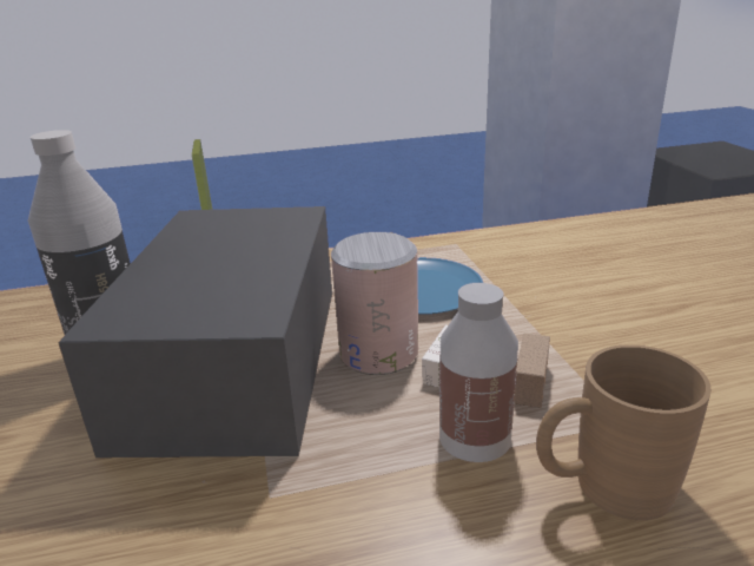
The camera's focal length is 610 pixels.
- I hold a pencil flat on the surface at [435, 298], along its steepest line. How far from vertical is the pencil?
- 90 degrees.
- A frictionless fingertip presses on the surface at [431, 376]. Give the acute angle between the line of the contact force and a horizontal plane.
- 0 degrees.
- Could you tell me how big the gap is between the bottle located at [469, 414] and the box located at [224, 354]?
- 0.105 meters.
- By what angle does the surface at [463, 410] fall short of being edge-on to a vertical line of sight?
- 0 degrees.
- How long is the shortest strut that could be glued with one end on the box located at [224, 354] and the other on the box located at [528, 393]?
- 0.167 meters.
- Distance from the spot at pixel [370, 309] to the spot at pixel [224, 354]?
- 0.138 meters.
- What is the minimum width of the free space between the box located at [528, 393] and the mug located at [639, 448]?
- 0.057 meters.
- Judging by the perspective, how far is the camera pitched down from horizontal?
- 27 degrees.
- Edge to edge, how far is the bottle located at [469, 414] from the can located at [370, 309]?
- 0.074 meters.
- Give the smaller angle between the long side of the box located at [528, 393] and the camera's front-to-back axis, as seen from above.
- 19 degrees.
